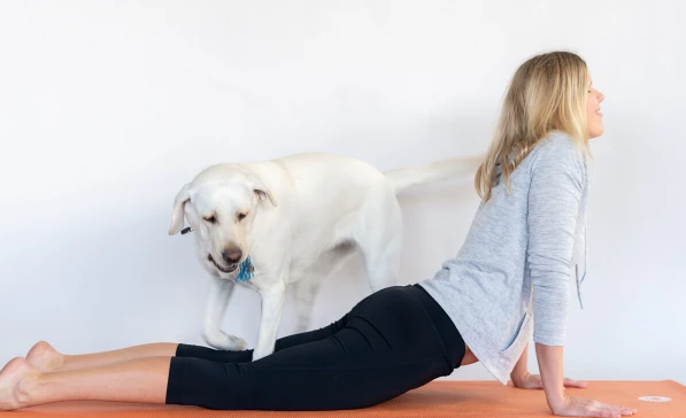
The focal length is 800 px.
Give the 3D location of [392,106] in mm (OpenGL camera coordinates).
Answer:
(211, 440, -3430)

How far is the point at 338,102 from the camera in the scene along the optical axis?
3.43m

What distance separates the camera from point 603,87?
132 inches

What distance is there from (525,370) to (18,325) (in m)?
2.17

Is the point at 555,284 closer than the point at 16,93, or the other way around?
the point at 555,284

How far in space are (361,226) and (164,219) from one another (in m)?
0.98

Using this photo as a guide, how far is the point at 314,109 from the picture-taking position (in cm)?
343

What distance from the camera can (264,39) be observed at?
343 centimetres

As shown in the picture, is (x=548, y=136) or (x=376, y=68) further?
(x=376, y=68)

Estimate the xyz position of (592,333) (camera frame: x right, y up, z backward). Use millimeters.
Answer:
(1068, -534, -3421)

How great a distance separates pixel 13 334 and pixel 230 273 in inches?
56.5

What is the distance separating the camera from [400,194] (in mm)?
3433

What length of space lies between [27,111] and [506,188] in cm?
221

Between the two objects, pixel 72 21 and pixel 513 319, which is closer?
pixel 513 319

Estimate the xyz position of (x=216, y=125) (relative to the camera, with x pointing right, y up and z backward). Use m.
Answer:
(-0.54, 0.36, -3.44)

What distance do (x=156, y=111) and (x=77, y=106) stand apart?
1.11ft

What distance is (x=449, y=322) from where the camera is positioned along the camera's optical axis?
2.20 metres

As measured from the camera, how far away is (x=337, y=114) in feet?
11.3

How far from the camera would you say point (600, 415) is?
2105mm

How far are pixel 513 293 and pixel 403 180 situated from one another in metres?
1.02

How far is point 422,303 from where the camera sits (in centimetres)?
223
